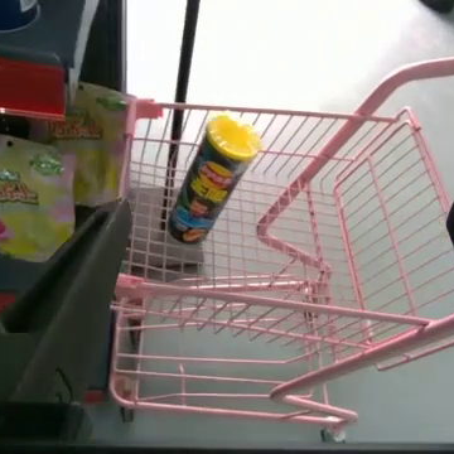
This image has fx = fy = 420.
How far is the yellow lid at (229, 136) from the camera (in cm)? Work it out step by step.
Real span ≈ 6.8 cm
Edges: (207, 126), (259, 151)
Span in the image = √((259 - 207)² + (151 - 126)²) = 58 px
Depth = focal length × real span / span in the image = 420 × 6.8 / 58 = 49.2 cm
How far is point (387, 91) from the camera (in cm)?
67.1
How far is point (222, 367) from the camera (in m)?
1.134
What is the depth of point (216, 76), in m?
1.898
